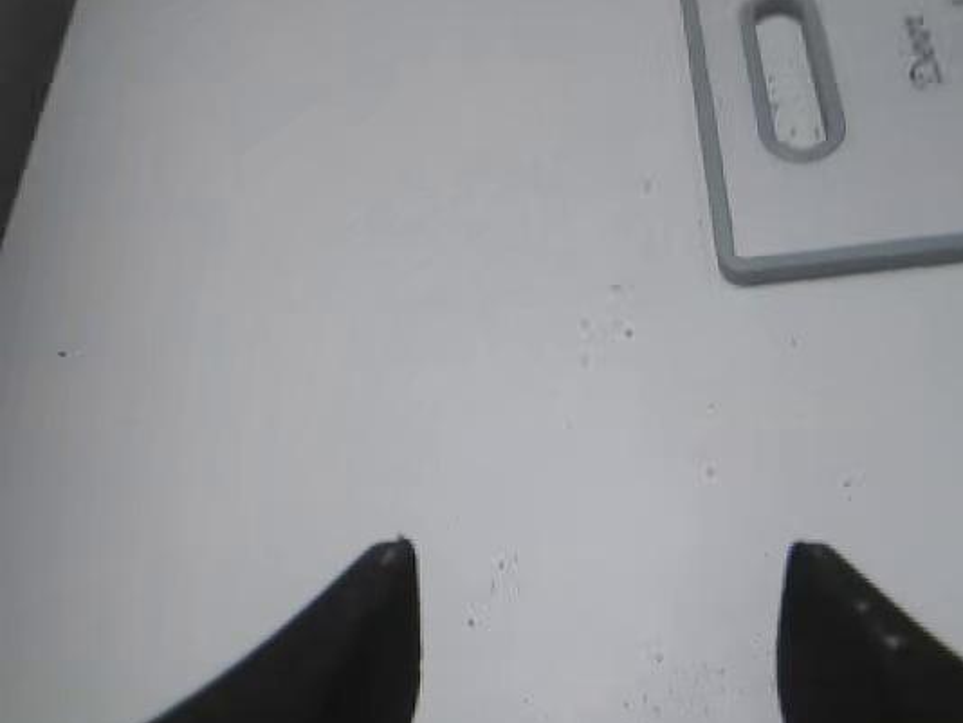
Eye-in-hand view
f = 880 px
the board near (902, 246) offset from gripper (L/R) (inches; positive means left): -5
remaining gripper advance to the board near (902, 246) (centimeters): 29
